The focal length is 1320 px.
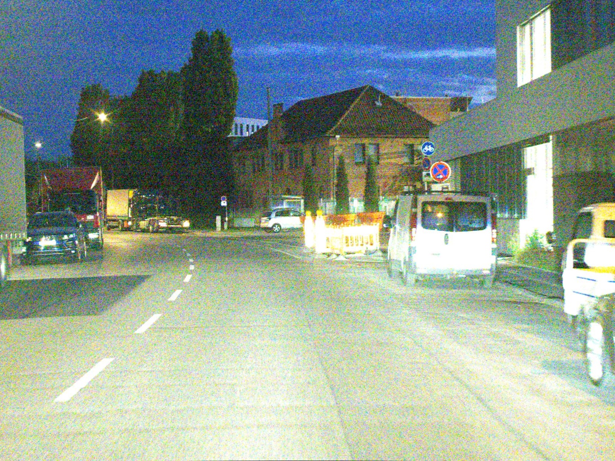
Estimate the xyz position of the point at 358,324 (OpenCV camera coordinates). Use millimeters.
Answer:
(724, 1326, 18726)

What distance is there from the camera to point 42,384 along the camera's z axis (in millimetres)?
12074

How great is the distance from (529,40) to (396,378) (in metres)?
28.4

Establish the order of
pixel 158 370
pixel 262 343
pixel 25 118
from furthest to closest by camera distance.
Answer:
pixel 25 118, pixel 262 343, pixel 158 370

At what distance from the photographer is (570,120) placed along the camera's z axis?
34.2 meters

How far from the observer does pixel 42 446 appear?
8764 mm

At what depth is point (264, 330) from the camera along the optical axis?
17487 mm

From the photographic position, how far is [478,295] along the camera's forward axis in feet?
85.6

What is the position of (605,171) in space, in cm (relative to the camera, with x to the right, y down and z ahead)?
(786, -153, 3475)

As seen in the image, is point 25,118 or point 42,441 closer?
point 42,441

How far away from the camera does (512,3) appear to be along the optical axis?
42.2 m

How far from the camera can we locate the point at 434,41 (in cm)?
3863

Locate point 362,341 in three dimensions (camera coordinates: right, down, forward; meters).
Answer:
(0.67, 1.35, 16.14)

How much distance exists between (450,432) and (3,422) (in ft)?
10.9

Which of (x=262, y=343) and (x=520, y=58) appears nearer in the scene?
(x=262, y=343)

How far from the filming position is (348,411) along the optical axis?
10.4 meters

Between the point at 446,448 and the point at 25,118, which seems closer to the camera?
the point at 446,448

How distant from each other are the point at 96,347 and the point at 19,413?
509 centimetres

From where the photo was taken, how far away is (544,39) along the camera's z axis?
38.0 meters

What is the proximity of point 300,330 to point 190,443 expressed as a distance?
8.74 meters

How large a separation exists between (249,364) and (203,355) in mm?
1042

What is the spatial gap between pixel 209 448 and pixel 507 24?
35.7m

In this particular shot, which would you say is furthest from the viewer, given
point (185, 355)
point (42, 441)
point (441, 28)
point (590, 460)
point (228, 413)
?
point (441, 28)
